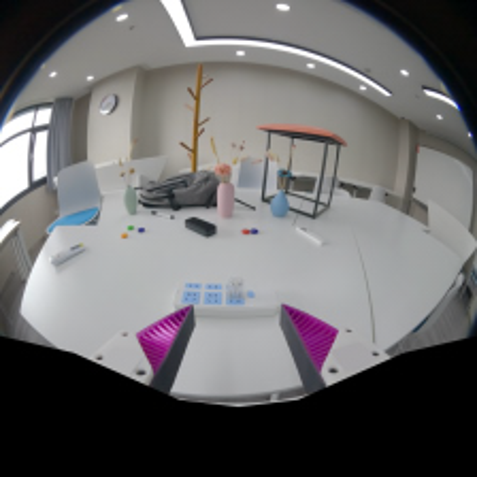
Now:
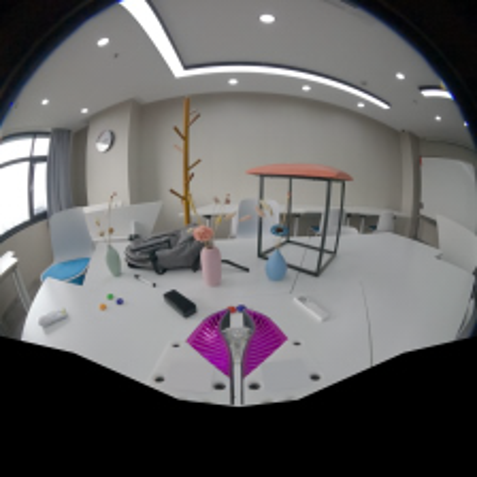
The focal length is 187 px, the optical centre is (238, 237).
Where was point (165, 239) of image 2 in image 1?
[179, 180]
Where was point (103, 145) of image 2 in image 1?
[106, 108]
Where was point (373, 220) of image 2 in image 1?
[365, 193]
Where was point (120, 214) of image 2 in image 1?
[126, 168]
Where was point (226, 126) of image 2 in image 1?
[230, 92]
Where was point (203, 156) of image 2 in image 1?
[205, 118]
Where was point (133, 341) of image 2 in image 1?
[159, 256]
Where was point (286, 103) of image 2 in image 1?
[290, 76]
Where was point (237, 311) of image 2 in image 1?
[250, 233]
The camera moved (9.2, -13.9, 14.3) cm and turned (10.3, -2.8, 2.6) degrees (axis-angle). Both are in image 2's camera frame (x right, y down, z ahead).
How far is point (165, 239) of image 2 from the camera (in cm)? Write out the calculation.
In image 1: (179, 180)
Lens distortion: too large to triangulate
Depth ≈ 91.9 cm
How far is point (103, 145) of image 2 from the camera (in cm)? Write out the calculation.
In image 1: (106, 108)
Lens distortion: too large to triangulate
Depth ≈ 224.8 cm
